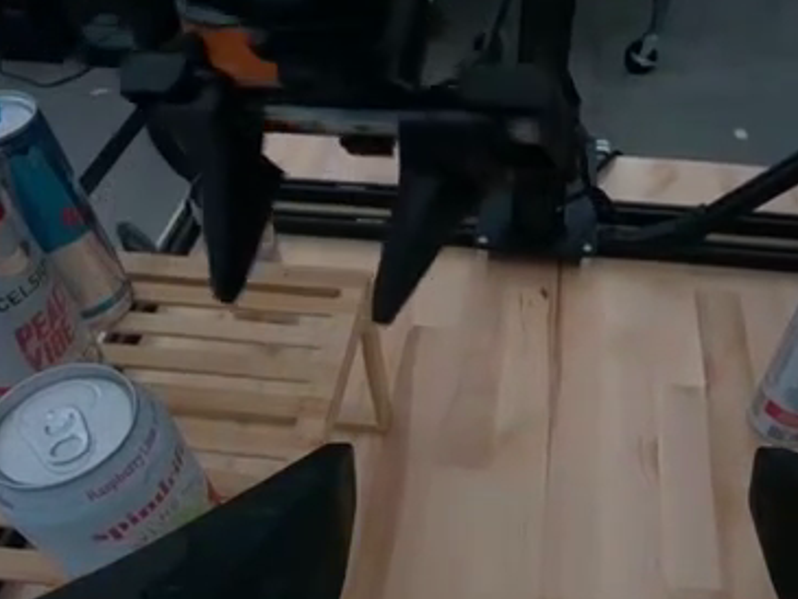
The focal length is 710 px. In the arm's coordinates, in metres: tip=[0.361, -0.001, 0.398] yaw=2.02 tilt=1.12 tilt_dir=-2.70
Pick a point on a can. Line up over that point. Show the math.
Can: at (86, 466)
Where the gripper would land: below the picture
Gap right in the picture ~ -0.154 m
Gap up in the picture ~ 0.080 m
Picture right, in the arm's axes = (cos(yaw), sin(yaw)) = (cos(2.02), sin(2.02)) = (-0.434, 0.901)
Picture up, in the arm's axes = (-sin(yaw), cos(yaw)) = (-0.901, -0.434)
Move = gap right * picture right + gap up * picture up = -0.154 * (-0.434, 0.901) + 0.080 * (-0.901, -0.434) = (-0.005, -0.173) m
Goal = tip + move = (0.361, -0.001) + (-0.005, -0.173) = (0.356, -0.174) m
Distance to move = sqrt((-0.005)**2 + (-0.173)**2) = 0.173 m
Lined up before the move (within 0.02 m)? 0.173 >= 0.02, so no
